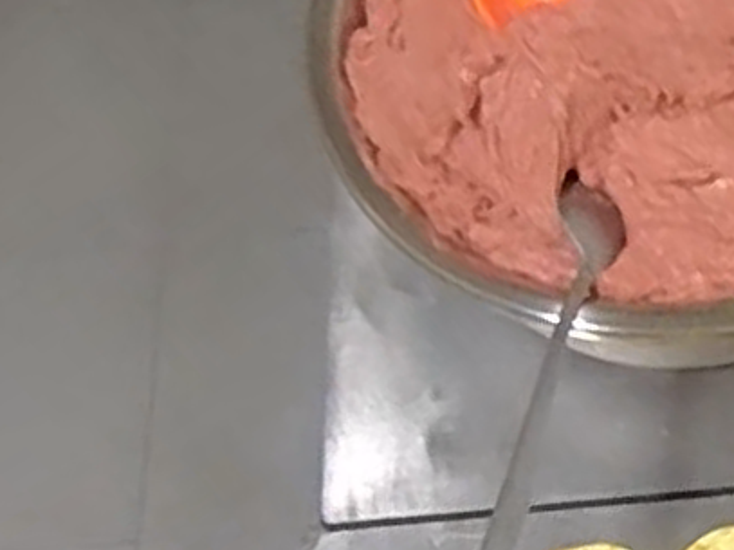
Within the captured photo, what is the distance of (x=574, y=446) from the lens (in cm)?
55.4

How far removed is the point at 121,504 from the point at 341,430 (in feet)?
3.270

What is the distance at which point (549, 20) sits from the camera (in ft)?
1.508

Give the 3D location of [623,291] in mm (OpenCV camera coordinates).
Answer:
(92, 5, 432)

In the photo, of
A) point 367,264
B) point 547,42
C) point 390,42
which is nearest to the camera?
point 547,42

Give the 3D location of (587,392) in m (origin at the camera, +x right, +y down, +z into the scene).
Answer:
(0.100, 0.053, 0.549)

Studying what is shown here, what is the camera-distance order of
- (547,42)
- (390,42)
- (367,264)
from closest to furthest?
(547,42), (390,42), (367,264)

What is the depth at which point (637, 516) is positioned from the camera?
50.0 cm

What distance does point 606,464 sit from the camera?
1.812ft

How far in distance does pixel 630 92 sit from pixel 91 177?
1387 mm

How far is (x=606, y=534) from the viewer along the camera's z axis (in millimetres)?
501

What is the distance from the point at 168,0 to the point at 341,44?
1431 mm

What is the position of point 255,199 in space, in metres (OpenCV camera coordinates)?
(-0.130, -0.091, 1.604)

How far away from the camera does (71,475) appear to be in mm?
1544

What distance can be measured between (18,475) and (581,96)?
1248mm

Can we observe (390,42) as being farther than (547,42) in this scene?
Yes

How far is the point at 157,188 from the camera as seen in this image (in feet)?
5.415

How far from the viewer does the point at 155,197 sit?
1.649 metres

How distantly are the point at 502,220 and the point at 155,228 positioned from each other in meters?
1.219

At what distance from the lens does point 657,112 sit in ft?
1.464

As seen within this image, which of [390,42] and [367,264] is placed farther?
[367,264]

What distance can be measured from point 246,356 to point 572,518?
1049 mm

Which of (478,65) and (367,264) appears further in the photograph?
(367,264)
